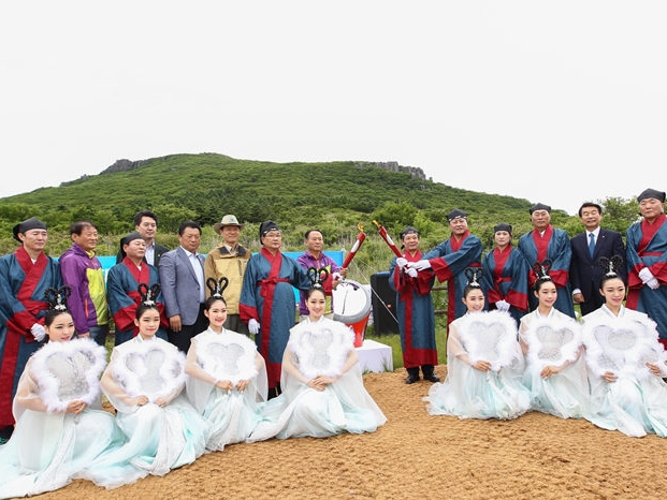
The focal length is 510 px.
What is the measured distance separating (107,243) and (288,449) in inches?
560

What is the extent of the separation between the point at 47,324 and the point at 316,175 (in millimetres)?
45818

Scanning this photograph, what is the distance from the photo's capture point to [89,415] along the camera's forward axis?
3.43 m

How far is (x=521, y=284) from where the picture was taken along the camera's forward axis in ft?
16.7

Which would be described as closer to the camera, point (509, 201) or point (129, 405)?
point (129, 405)

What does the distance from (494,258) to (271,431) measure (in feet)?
9.47

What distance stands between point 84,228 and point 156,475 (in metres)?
2.33

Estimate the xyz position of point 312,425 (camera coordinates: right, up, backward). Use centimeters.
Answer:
(-16, -130, -377)

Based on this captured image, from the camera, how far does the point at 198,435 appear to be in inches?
138

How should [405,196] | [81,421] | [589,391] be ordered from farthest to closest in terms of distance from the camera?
[405,196]
[589,391]
[81,421]

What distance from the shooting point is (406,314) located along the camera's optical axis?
5390mm

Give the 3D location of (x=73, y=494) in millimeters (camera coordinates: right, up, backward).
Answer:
(-1523, -1433, -3004)

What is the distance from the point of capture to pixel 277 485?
3000 mm

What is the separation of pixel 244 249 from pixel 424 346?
2.10 meters

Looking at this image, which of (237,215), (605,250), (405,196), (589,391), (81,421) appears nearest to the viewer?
(81,421)

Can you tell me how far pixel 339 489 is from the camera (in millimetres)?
2916

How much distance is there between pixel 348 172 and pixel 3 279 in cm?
4766

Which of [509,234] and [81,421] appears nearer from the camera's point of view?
[81,421]

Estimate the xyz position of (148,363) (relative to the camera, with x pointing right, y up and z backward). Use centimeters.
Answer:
(-133, -82, -369)

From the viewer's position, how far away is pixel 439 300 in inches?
364

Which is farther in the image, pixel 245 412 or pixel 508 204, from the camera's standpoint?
pixel 508 204

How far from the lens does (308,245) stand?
205 inches

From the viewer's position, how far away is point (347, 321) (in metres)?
6.17
